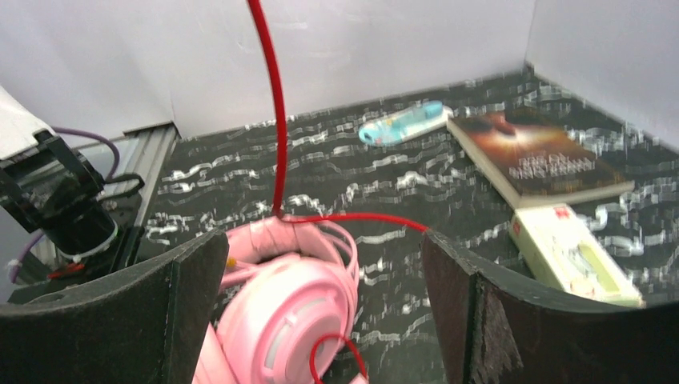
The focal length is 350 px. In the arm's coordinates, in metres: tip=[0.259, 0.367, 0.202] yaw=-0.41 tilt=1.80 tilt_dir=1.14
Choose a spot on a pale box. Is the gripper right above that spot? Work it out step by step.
Pale box: pixel (573, 253)
Spot straight below the gripper: below the image
Error right in the image ≈ 0.202 m
Error up in the image ≈ 0.102 m
Image right, in the arm's axes = (cos(yaw), sin(yaw)) = (cos(-0.41), sin(-0.41)) = (0.917, -0.399)
Image up, in the arm's axes = (-sin(yaw), cos(yaw)) = (0.399, 0.917)
Move = error right * image right + error up * image up = 0.202 * (0.917, -0.399) + 0.102 * (0.399, 0.917) = (0.226, 0.013) m
New position = tip + move = (0.259, 0.367) + (0.226, 0.013) = (0.485, 0.380) m
Length of the move = sqrt(0.226^2 + 0.013^2) = 0.226 m
Lined up (within 0.02 m)? 0.226 >= 0.02, so no
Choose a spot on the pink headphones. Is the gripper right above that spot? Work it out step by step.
Pink headphones: pixel (288, 312)
Spot straight below the gripper: below the image
Error right in the image ≈ -0.035 m
Error up in the image ≈ 0.024 m
Image right, in the arm's axes = (cos(yaw), sin(yaw)) = (cos(-0.41), sin(-0.41)) = (0.917, -0.399)
Image up, in the arm's axes = (-sin(yaw), cos(yaw)) = (0.399, 0.917)
Move = error right * image right + error up * image up = -0.035 * (0.917, -0.399) + 0.024 * (0.399, 0.917) = (-0.023, 0.036) m
New position = tip + move = (0.259, 0.367) + (-0.023, 0.036) = (0.236, 0.403) m
Length of the move = sqrt((-0.023)^2 + 0.036^2) = 0.043 m
Lined up (within 0.02 m)? 0.043 >= 0.02, so no
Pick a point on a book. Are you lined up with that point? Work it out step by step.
Book: pixel (544, 161)
Spot straight below the gripper: below the image
Error right in the image ≈ 0.262 m
Error up in the image ≈ 0.273 m
Image right, in the arm's axes = (cos(yaw), sin(yaw)) = (cos(-0.41), sin(-0.41)) = (0.917, -0.399)
Image up, in the arm's axes = (-sin(yaw), cos(yaw)) = (0.399, 0.917)
Move = error right * image right + error up * image up = 0.262 * (0.917, -0.399) + 0.273 * (0.399, 0.917) = (0.349, 0.146) m
New position = tip + move = (0.259, 0.367) + (0.349, 0.146) = (0.608, 0.513) m
Length of the move = sqrt(0.349^2 + 0.146^2) = 0.378 m
Lined up (within 0.02 m)? 0.378 >= 0.02, so no
